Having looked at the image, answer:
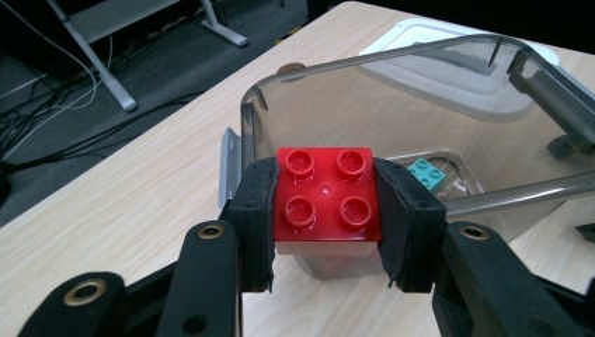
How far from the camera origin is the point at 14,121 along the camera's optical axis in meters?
1.708

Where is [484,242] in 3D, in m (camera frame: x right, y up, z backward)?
(0.040, -0.016, -0.064)

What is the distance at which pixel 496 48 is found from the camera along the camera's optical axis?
257 mm

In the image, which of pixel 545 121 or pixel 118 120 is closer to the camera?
pixel 545 121

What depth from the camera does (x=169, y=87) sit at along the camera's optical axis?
5.494 ft

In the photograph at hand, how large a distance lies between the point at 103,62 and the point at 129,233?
196.6cm

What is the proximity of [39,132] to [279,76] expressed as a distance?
190.7 cm

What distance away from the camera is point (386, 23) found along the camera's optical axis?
55.2 centimetres

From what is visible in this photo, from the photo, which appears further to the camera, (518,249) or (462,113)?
(462,113)

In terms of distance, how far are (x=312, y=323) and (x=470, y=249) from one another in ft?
0.756

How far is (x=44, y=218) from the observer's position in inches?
15.18

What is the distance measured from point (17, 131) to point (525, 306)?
224.8 cm

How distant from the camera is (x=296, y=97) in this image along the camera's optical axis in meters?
0.284

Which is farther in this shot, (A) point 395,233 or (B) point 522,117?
(B) point 522,117

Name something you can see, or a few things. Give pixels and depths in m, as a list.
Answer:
- red block (324,193): 0.098 m
- teal block (425,173): 0.308 m

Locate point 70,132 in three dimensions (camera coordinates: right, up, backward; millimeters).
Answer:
(-1172, 186, -1562)

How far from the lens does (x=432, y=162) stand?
342 millimetres

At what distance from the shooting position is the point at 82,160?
140.5cm
